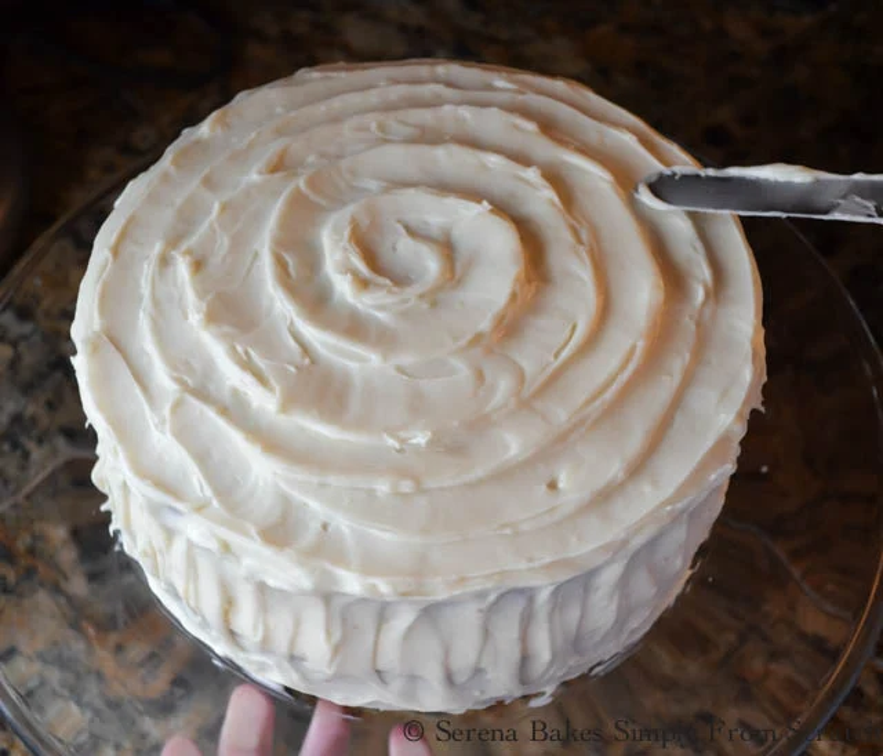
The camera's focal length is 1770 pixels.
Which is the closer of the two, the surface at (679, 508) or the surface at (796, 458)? the surface at (679, 508)
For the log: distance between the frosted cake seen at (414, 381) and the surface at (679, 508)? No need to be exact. 0.10 metres
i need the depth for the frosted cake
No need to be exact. 0.58 metres
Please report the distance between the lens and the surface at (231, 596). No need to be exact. 0.59 metres
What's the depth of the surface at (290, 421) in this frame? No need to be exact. 0.58 metres
